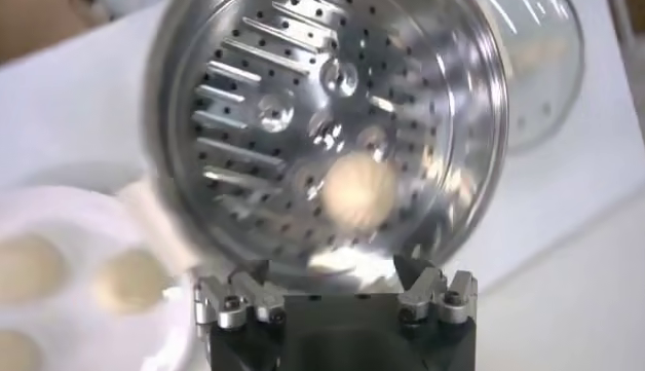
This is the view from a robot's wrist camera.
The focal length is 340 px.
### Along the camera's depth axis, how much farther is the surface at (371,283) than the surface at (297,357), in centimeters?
about 18.1 cm

